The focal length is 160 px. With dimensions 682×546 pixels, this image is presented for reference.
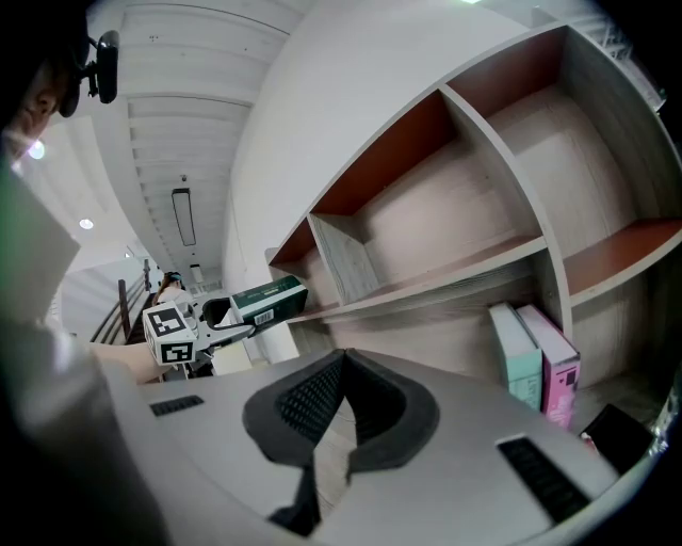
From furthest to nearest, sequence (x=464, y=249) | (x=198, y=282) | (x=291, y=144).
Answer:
(x=198, y=282) > (x=291, y=144) > (x=464, y=249)

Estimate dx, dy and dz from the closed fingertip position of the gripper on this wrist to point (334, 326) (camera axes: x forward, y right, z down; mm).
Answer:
(448, -26, 148)

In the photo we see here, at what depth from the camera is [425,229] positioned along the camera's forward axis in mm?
293

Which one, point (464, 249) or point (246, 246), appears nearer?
point (464, 249)

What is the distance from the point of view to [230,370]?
991 mm

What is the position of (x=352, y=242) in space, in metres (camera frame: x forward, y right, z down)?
(0.380, 0.021, -0.067)

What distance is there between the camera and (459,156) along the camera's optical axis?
0.707 ft

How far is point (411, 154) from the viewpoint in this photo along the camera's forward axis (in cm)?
23.8

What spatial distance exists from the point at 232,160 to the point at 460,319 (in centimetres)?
243.6

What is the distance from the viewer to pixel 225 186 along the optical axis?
5.878 feet

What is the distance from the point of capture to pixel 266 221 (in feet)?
2.795

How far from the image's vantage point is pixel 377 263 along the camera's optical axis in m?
0.385

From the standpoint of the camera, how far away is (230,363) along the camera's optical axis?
101.0 centimetres

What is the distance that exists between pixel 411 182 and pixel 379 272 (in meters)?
0.213

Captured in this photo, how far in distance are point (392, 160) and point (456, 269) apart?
213mm

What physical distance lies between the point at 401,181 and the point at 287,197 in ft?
1.708

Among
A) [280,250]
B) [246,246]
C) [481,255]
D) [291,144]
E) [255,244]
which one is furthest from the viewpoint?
[246,246]

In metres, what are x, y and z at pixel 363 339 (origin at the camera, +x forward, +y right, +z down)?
(0.463, 0.063, 0.210)

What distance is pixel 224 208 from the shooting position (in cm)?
215.4

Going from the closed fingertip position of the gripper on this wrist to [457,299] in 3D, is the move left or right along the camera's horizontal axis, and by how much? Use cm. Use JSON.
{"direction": "right", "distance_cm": 22.6}

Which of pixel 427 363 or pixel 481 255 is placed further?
pixel 427 363

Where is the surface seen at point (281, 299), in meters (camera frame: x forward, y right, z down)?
(0.340, -0.136, 0.063)

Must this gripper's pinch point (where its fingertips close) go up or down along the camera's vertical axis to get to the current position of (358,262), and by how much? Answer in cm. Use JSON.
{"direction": "up", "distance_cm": 7.1}

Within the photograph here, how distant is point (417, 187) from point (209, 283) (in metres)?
5.760

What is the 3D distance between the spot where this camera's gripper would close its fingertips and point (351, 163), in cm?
25.4

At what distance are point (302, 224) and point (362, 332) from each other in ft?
1.134
